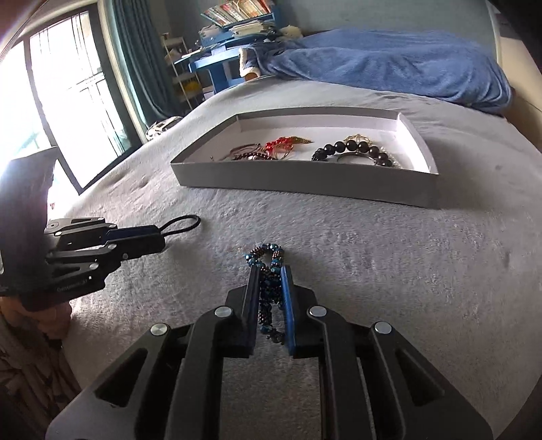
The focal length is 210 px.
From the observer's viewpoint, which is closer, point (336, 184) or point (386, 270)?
point (386, 270)

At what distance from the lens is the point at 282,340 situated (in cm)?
10.1

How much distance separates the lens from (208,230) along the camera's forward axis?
184mm

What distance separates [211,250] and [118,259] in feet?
0.259

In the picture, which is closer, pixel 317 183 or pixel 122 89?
pixel 317 183

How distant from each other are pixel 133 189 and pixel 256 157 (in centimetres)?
22.3

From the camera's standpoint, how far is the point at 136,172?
344 mm

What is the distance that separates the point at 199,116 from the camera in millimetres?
531

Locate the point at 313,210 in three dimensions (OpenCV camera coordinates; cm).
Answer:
(3.9, -1.0, 17.7)

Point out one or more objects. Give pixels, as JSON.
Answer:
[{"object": "blue beaded bracelet", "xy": [268, 259]}, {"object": "window", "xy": [68, 102]}, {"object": "black bead bracelet", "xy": [356, 151]}]

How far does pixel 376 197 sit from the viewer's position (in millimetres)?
167

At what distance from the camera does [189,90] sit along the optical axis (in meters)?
1.751

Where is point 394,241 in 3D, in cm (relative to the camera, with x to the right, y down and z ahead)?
(9.5, 1.5, 13.6)

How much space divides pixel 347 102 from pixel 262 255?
0.476 meters

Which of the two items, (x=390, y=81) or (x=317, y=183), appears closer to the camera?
(x=317, y=183)

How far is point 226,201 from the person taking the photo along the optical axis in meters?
0.212

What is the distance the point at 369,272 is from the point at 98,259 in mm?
192

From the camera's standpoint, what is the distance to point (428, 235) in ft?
0.432
